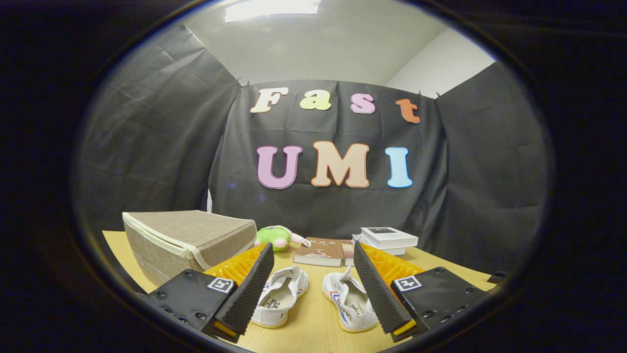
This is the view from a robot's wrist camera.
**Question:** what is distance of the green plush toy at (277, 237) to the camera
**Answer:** 52.6 cm

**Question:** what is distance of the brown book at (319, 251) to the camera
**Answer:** 53.2 cm

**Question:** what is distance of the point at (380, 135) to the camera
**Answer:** 100.0 cm

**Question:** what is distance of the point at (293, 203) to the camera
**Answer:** 97.1 cm

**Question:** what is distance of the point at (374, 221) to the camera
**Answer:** 91.3 cm

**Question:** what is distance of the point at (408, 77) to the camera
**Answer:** 119.9 cm

